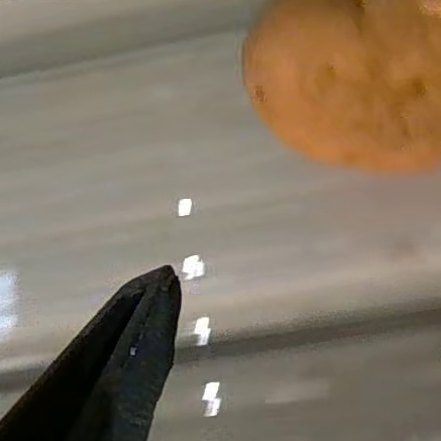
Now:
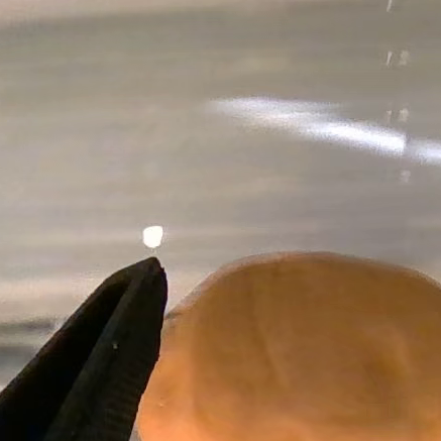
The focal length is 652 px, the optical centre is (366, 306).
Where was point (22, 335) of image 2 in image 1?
hidden
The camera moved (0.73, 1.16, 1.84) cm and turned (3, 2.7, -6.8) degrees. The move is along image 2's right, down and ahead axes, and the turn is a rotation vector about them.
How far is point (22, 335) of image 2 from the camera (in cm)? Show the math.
Match in image 1: hidden, so can't triangulate
Estimated depth ~ 23.2 cm
